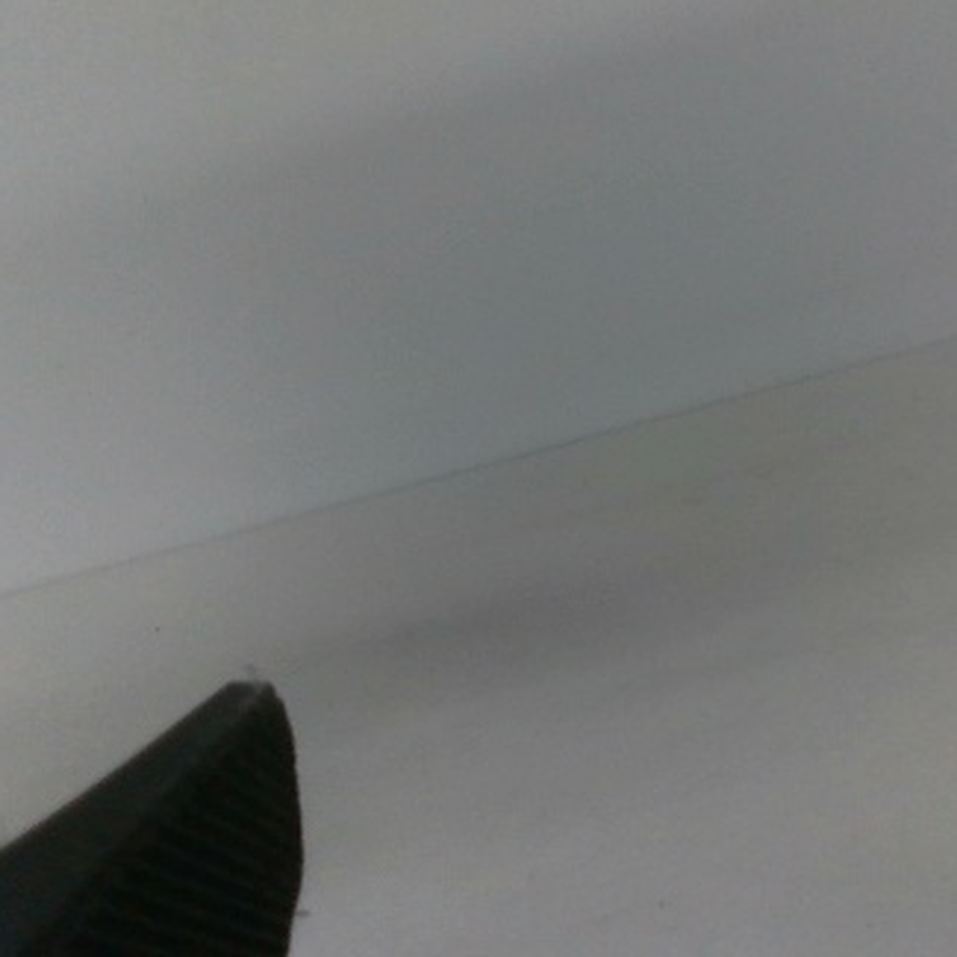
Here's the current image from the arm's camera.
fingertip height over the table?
0.193 metres
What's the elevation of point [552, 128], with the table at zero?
0.156 metres
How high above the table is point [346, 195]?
0.155 metres
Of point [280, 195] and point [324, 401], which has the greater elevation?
point [280, 195]
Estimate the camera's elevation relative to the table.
0.270 metres
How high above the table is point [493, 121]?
0.167 metres
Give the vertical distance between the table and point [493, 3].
0.215 metres
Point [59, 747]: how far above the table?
0.000 metres
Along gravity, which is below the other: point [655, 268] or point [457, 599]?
point [457, 599]
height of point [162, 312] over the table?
0.126 metres
